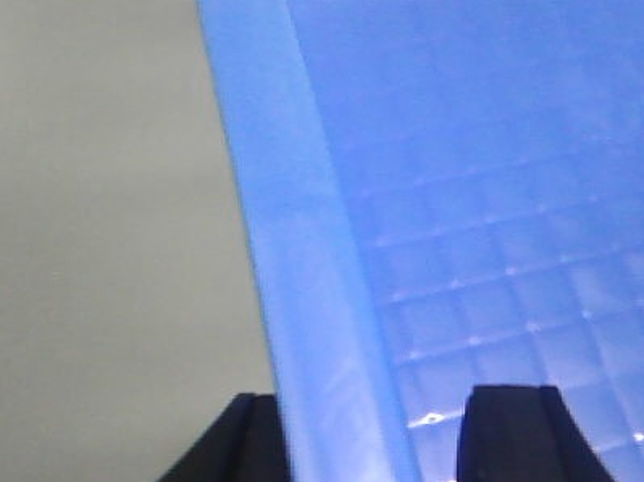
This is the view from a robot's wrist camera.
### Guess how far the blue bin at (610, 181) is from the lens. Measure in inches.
11 in

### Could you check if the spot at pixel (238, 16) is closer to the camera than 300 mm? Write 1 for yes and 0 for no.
1

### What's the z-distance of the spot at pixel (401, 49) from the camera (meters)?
0.32 m

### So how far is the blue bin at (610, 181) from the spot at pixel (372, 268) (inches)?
4 in

